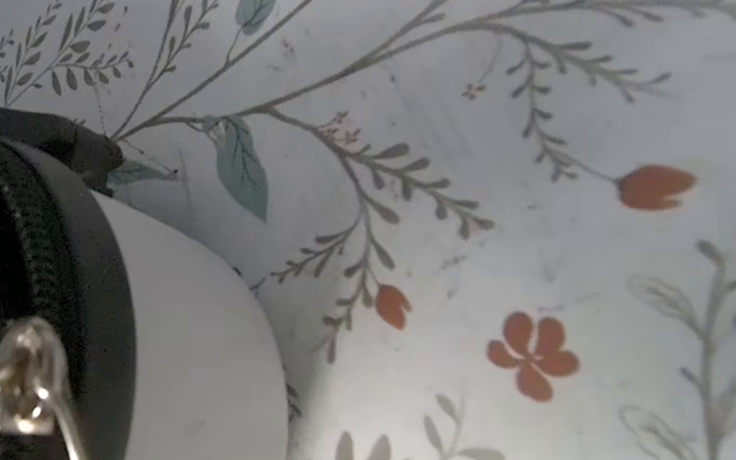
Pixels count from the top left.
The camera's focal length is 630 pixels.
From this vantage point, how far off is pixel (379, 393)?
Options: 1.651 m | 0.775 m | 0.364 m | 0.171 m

0.171 m

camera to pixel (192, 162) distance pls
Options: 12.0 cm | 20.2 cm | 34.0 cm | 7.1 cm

20.2 cm

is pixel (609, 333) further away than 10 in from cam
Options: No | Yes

No

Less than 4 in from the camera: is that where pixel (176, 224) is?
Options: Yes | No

No

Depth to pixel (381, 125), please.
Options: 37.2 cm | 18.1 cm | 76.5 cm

18.1 cm

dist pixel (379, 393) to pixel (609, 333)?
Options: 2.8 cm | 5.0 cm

5.0 cm

